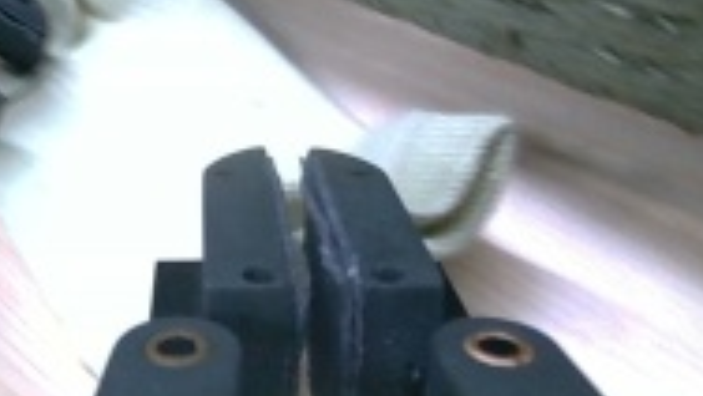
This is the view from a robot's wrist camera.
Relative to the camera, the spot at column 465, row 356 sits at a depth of 7 centimeters.
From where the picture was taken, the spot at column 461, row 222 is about 14 centimeters away.
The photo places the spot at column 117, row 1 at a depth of 21 centimeters.
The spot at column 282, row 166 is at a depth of 17 centimeters.
